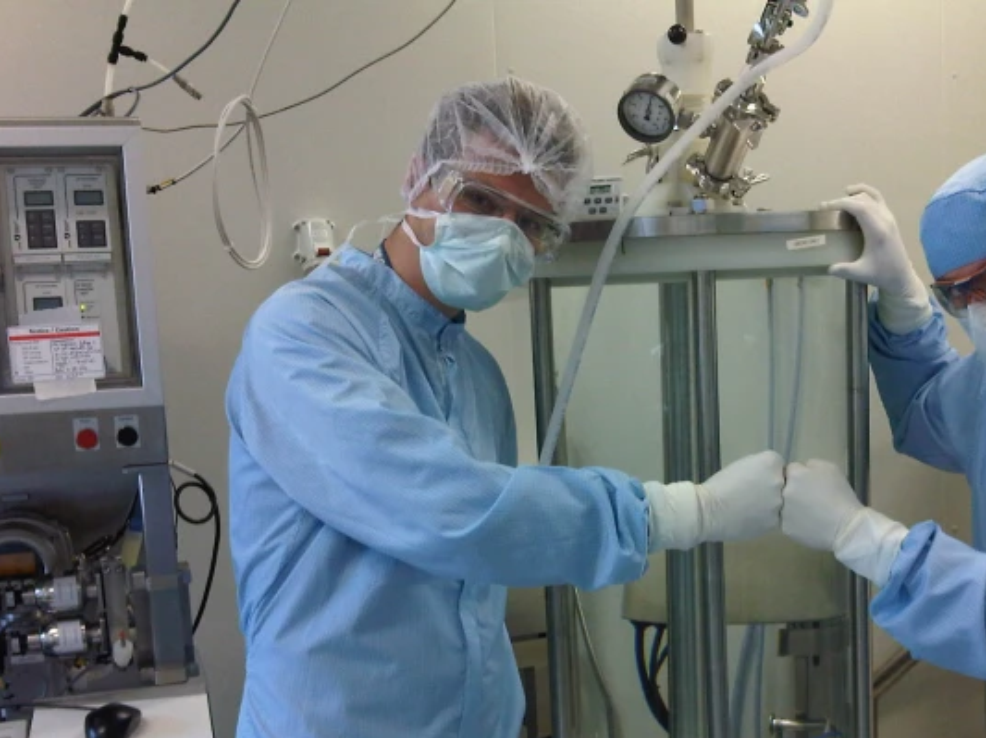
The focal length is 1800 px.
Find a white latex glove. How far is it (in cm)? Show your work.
Pixel: (883, 261)
Edge pixels: (850, 185), (912, 330)
Span in the image = √((912 − 850)² + (330 − 185)²) = 158 px
Actual span ≈ 23.6 cm
Distance = focal length × actual span / span in the image = 1800 × 23.6 / 158 = 268.9 cm
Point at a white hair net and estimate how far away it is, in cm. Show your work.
Pixel: (507, 141)
Edge pixels: (424, 132), (589, 150)
Span in the image = √((589 − 424)² + (150 − 132)²) = 166 px
Actual span ≈ 23.5 cm
Distance = focal length × actual span / span in the image = 1800 × 23.5 / 166 = 254.8 cm
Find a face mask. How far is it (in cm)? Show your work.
Pixel: (472, 259)
Edge pixels: (419, 252), (531, 267)
Span in the image = √((531 − 419)² + (267 − 252)²) = 113 px
Actual span ≈ 16.0 cm
Distance = focal length × actual span / span in the image = 1800 × 16.0 / 113 = 254.9 cm
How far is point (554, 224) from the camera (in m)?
2.594
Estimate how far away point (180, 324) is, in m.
3.502
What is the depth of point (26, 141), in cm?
288.2
